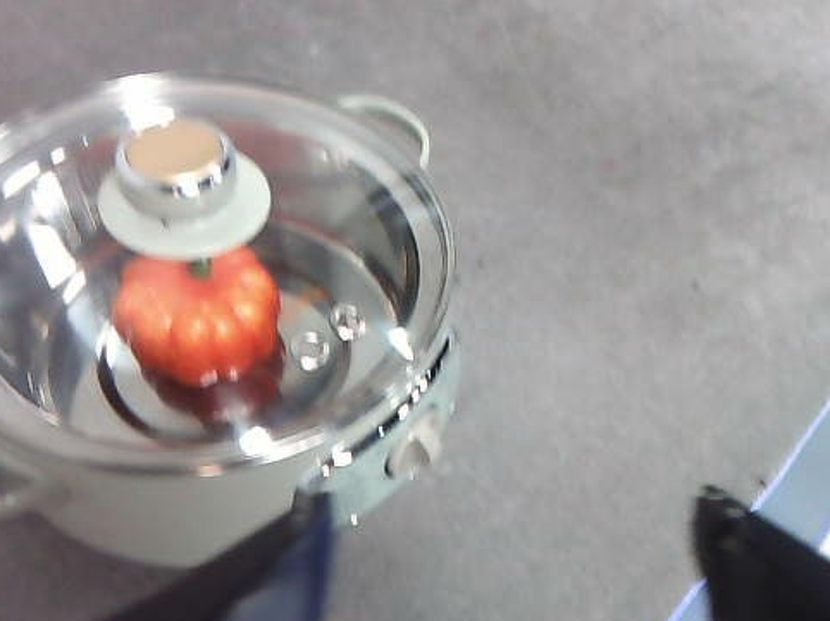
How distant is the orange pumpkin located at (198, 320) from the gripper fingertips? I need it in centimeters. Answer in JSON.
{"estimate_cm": 29.4}
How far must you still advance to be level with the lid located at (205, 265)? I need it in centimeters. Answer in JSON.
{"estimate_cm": 25.4}
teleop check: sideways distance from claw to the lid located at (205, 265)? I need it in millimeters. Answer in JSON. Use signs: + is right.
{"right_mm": -149}
